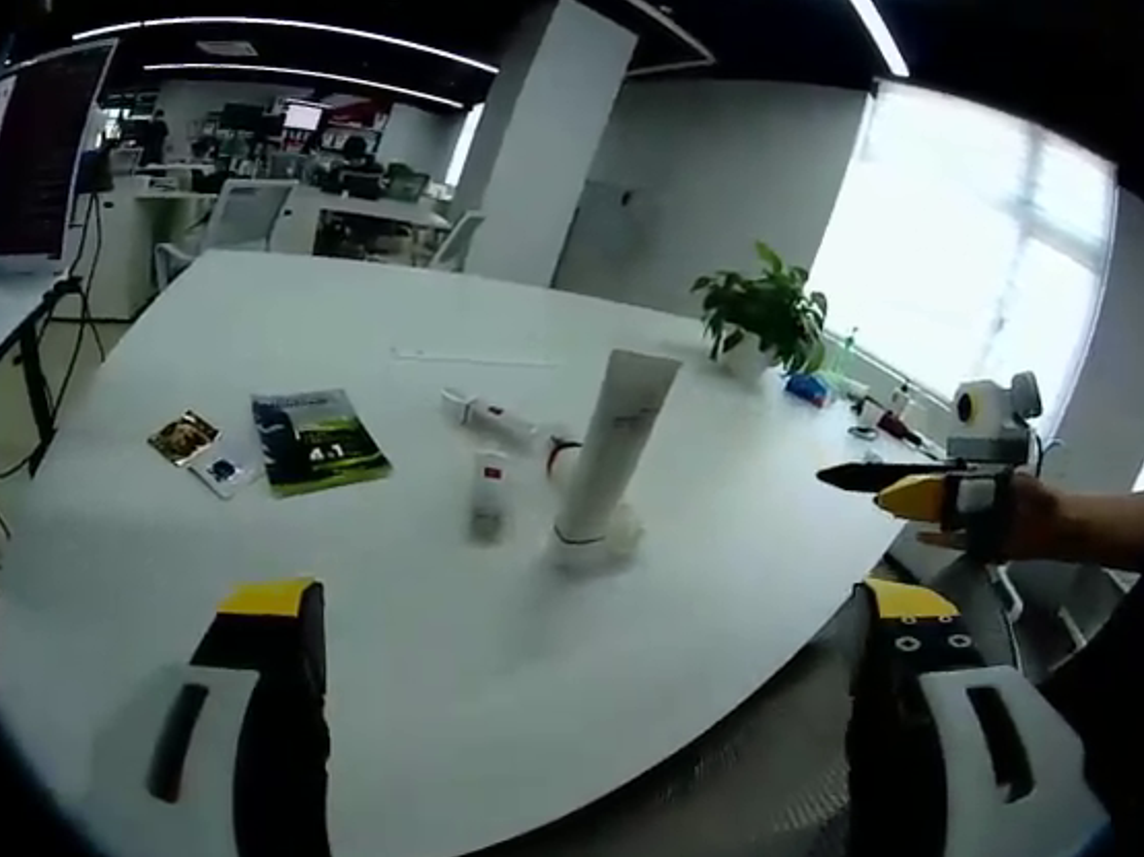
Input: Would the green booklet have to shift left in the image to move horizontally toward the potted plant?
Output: no
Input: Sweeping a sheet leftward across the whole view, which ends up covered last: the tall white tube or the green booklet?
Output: the green booklet
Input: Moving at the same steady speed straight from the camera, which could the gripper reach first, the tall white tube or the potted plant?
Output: the tall white tube
